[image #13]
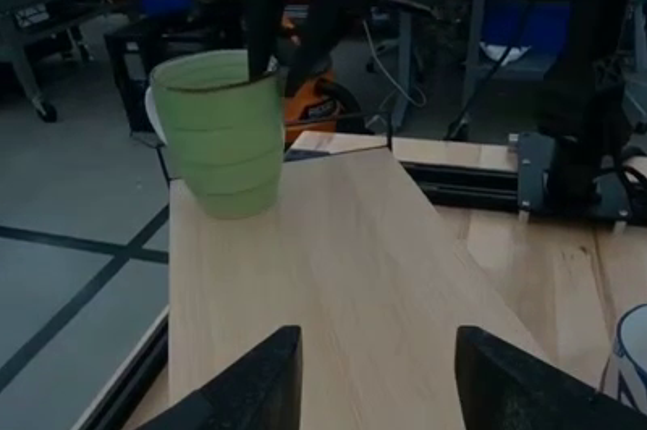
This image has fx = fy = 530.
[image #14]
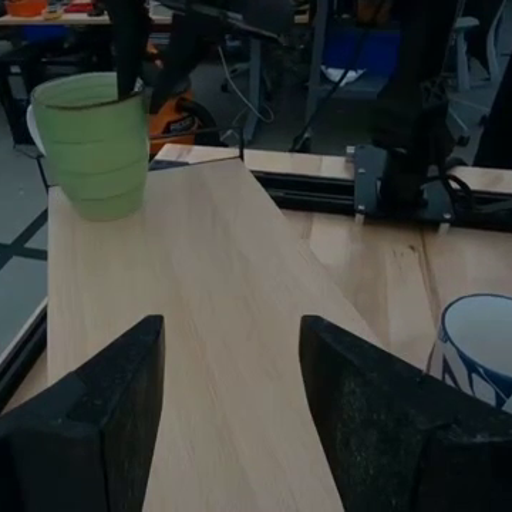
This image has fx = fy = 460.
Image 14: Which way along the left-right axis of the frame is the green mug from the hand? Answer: left
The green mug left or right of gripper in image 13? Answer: left
